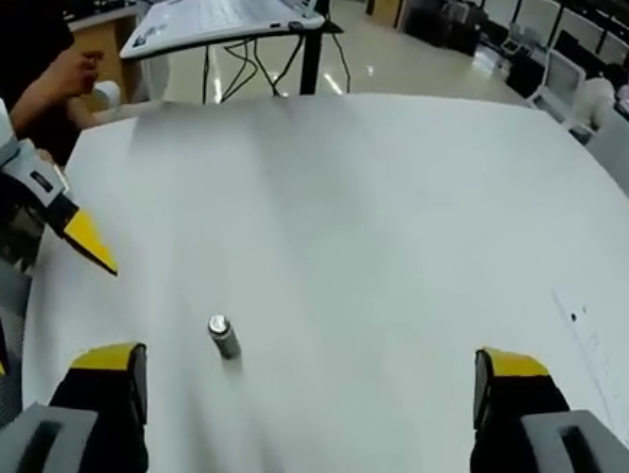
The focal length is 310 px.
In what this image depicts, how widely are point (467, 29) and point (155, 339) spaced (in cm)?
559.8

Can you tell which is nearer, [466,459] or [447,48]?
[466,459]

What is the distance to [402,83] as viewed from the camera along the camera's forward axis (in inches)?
103.18

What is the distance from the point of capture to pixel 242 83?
7.275 ft

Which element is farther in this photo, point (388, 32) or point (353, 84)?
point (388, 32)

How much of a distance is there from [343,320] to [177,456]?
17.6 cm

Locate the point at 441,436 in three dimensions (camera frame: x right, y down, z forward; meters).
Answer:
(0.103, 0.162, 0.193)

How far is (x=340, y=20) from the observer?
13.302 ft

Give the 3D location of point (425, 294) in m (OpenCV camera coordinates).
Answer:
(0.107, 0.056, 0.277)

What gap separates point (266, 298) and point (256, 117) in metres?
0.29

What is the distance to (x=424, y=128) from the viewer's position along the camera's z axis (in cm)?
47.2

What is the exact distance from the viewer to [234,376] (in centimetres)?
21.1

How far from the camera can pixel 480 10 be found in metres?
3.56

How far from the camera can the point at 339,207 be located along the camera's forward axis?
0.33m

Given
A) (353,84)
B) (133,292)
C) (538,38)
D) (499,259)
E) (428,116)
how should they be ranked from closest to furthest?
(133,292), (499,259), (428,116), (353,84), (538,38)

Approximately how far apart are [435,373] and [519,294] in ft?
0.49

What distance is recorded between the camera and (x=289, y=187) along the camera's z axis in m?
0.34

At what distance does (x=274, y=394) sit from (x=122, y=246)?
0.667 feet

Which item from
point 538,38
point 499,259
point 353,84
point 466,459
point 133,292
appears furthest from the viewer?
point 538,38

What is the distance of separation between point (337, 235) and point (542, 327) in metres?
0.26

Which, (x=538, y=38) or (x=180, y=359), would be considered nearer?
(x=180, y=359)

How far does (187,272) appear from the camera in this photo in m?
0.26

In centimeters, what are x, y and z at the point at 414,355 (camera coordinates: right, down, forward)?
(8.5, 10.1, 23.8)
